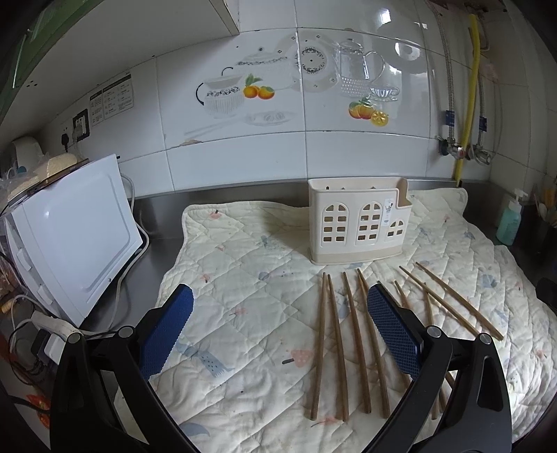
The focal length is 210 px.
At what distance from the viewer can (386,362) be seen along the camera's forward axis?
20.0 centimetres

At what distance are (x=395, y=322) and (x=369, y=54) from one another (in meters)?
0.523

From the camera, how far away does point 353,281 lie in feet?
1.100

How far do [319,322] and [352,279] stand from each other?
0.347 ft

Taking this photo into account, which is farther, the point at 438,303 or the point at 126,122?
the point at 126,122

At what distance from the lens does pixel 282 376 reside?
0.667ft

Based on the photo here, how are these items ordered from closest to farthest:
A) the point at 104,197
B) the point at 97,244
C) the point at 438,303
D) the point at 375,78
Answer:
the point at 438,303 < the point at 97,244 < the point at 104,197 < the point at 375,78

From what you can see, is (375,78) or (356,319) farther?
(375,78)

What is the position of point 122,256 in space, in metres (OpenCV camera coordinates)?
(-0.361, 0.070, 0.388)

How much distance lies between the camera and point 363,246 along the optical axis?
0.366m

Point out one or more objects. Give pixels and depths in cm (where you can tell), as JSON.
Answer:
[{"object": "white boxy appliance", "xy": [73, 229]}, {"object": "chopsticks", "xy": [358, 341], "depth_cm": 23.3}]

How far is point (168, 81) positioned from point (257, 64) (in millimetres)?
210

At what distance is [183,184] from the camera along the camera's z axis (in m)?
0.487

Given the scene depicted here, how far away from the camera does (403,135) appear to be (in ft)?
1.405

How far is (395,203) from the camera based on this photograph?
1.078 ft

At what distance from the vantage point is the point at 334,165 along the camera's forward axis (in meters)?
0.470

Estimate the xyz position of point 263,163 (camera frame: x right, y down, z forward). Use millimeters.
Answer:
(-39, -138, 469)

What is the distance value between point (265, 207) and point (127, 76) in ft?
1.664
